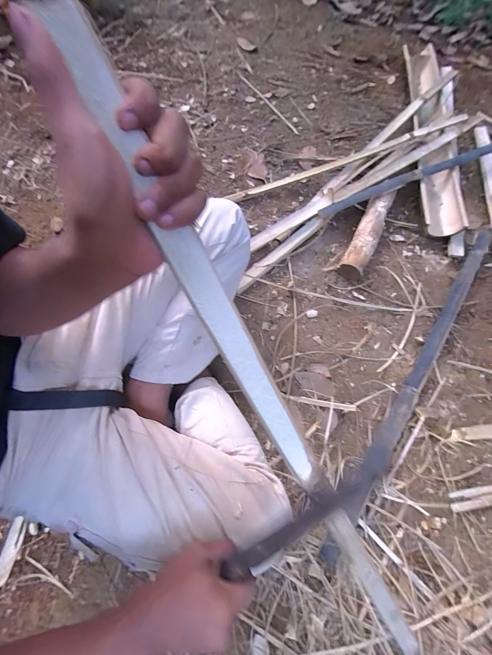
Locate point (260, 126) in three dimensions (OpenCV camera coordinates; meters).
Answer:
(0.048, -0.678, 0.952)

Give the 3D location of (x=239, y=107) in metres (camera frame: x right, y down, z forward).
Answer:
(-0.023, -0.801, 1.029)

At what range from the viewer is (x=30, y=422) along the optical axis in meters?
0.342

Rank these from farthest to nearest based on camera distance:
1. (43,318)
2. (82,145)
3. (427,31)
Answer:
(427,31) → (43,318) → (82,145)

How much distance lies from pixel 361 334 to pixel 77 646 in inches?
26.31

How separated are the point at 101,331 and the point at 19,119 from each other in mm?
1061

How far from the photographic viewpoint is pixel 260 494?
400 mm

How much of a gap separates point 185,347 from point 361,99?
1.137 m

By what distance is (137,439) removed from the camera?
403 millimetres

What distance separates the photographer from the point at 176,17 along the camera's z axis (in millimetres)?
1268

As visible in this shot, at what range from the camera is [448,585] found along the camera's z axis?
19.63 inches

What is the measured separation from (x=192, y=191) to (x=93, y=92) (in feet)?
0.249

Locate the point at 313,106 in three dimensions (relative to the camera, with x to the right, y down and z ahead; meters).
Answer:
(0.237, -0.777, 0.993)

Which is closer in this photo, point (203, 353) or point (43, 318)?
point (43, 318)

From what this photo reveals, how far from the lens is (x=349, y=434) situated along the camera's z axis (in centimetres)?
60.1

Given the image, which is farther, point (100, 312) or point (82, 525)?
point (100, 312)

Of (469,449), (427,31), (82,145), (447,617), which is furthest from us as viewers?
(427,31)

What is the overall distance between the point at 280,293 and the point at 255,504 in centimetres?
47.6

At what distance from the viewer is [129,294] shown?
0.446 meters

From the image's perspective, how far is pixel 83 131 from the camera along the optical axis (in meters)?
0.153

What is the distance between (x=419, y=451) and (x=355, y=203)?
24.79 inches

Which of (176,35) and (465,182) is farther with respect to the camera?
(176,35)

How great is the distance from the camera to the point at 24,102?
987 millimetres
